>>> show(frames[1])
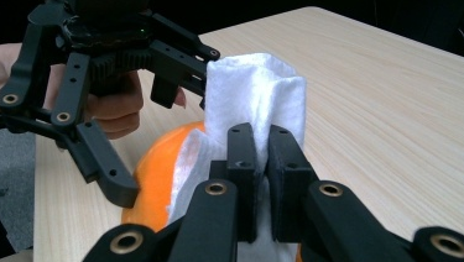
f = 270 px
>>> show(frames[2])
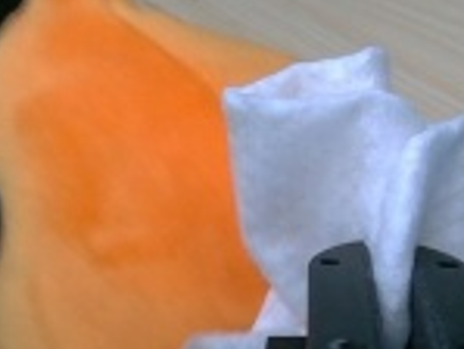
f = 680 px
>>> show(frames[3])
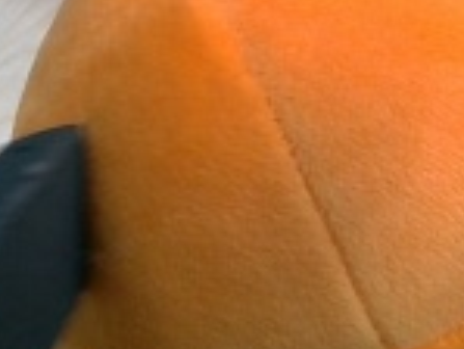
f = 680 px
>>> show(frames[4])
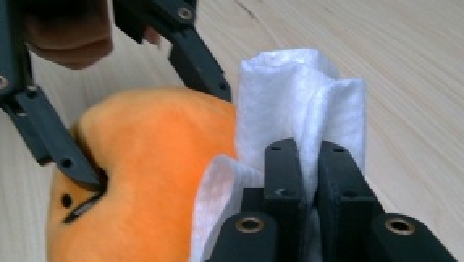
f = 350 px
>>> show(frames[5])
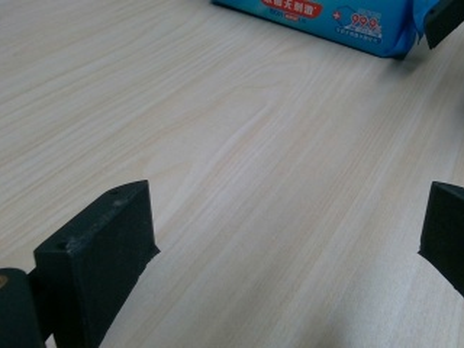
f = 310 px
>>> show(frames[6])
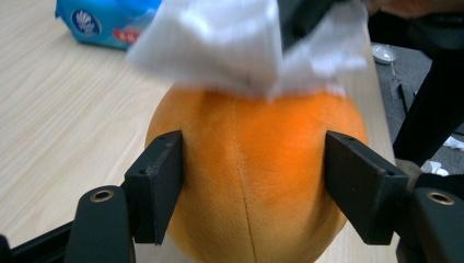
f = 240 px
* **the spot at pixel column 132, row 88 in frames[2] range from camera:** 0.145 m
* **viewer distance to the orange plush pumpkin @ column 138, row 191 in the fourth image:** 0.125 m
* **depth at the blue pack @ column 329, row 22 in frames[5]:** 0.255 m
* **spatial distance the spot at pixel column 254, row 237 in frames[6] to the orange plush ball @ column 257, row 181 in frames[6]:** 0.018 m
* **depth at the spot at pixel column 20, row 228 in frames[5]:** 0.158 m
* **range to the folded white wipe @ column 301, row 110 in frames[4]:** 0.109 m
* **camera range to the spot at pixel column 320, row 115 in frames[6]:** 0.087 m
